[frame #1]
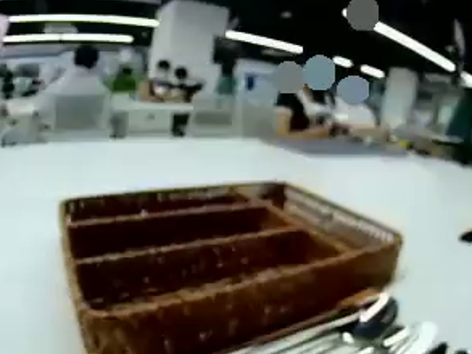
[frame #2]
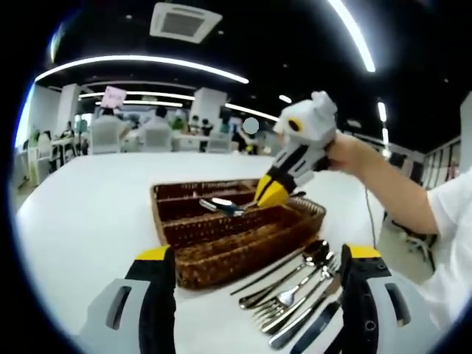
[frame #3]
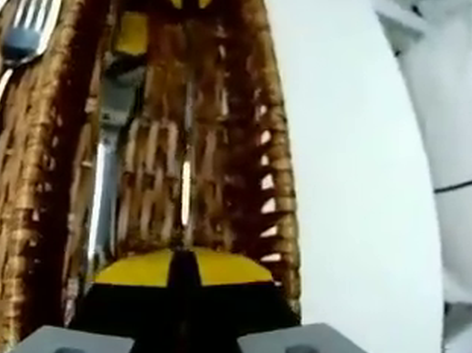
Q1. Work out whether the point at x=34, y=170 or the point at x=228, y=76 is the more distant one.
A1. the point at x=228, y=76

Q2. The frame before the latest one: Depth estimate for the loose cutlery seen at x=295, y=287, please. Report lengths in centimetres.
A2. around 17.3 centimeters

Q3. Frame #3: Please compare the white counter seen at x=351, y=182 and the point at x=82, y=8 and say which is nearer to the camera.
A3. the point at x=82, y=8

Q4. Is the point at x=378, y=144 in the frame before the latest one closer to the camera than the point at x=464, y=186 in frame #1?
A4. no

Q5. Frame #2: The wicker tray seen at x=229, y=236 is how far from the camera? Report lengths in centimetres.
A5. around 26.4 centimeters

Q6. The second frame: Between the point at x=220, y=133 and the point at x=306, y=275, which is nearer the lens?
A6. the point at x=306, y=275

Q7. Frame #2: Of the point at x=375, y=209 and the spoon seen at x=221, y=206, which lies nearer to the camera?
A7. the spoon seen at x=221, y=206

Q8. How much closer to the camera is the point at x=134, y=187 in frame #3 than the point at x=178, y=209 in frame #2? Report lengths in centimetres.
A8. 14.3 centimeters

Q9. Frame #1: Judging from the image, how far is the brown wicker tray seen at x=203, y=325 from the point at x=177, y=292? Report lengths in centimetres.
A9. around 8.4 centimeters

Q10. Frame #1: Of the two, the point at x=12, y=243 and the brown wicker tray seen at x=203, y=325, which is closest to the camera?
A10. the brown wicker tray seen at x=203, y=325

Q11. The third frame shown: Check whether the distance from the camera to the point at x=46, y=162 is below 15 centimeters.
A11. yes

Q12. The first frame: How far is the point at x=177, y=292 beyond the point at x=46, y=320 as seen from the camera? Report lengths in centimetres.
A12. around 6.1 centimeters

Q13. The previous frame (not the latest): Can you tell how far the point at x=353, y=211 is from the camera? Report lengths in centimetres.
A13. around 47.3 centimeters

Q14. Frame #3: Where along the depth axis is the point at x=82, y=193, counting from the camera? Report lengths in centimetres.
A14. around 12.3 centimeters

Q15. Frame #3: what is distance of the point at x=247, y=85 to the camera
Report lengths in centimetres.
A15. around 14.2 centimeters

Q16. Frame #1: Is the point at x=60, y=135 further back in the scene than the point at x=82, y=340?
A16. yes

